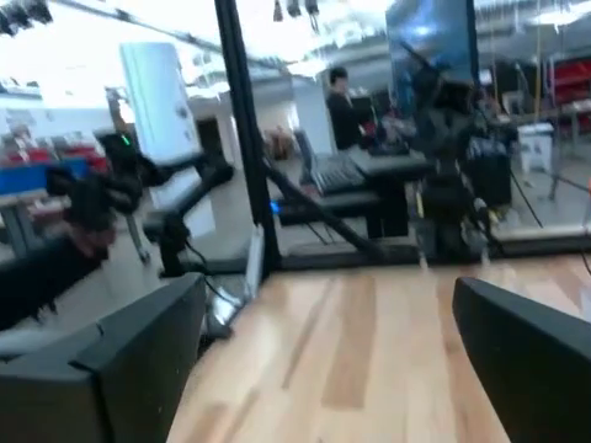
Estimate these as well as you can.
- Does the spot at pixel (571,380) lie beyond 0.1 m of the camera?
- no
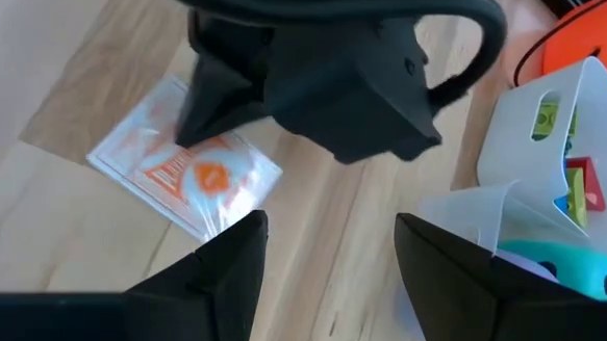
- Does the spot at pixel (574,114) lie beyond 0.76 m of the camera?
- no
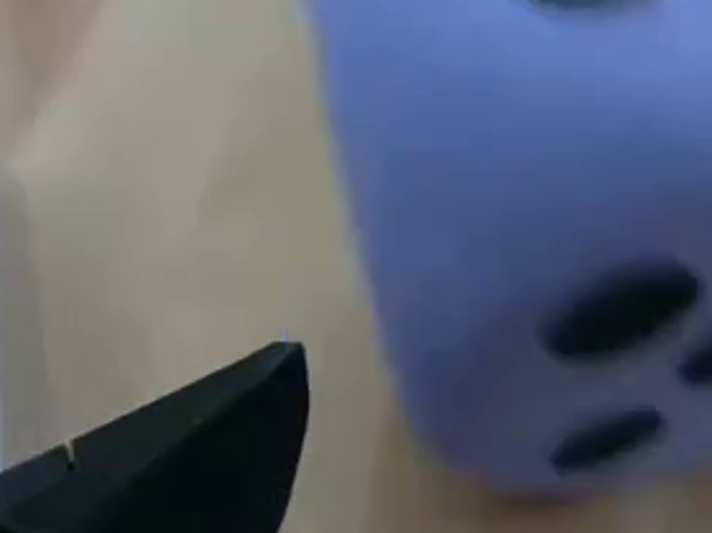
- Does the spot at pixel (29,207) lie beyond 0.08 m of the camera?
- yes
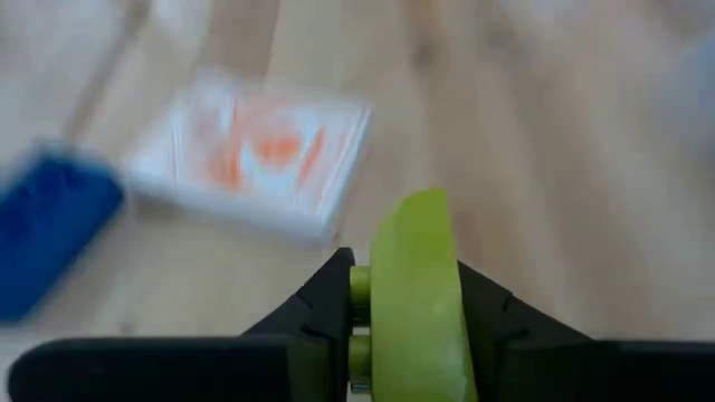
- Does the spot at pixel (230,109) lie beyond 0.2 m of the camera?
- no
